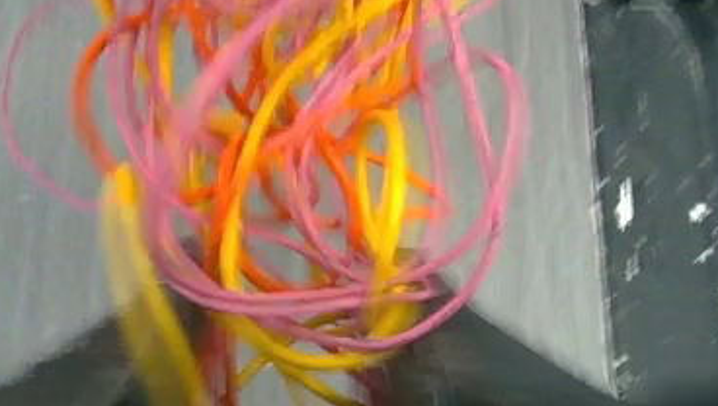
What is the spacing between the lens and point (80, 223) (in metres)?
0.340

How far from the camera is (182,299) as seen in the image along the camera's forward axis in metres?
0.114

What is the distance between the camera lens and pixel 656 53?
0.357 metres

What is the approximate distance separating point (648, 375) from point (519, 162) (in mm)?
94

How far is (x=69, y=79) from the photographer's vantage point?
1.170 feet

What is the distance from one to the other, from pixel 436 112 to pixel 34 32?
0.180 metres

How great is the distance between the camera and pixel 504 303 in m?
0.331

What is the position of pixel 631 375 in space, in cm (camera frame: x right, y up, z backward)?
(10.1, -6.4, -32.4)

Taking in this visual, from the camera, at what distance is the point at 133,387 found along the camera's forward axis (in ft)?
0.284

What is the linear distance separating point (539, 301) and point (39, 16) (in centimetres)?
24.5

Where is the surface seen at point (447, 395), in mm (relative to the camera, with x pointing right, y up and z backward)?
(9, -19, -84)

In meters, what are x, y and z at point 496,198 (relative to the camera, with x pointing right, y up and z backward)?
(0.054, 0.002, -0.340)

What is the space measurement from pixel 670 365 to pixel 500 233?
79 millimetres

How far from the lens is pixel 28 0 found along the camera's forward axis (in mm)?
366

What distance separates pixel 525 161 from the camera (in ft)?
1.135

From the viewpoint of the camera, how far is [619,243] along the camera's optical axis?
33.7 centimetres

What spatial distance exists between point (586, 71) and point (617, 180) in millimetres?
49
